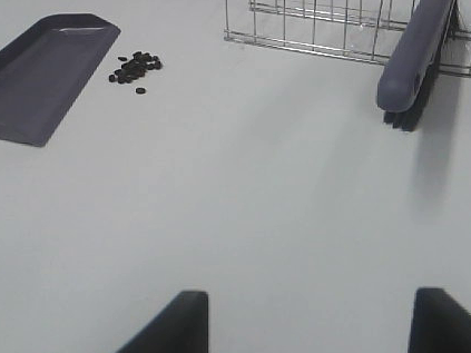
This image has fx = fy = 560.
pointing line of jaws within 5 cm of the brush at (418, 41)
no

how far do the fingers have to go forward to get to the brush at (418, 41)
14 in

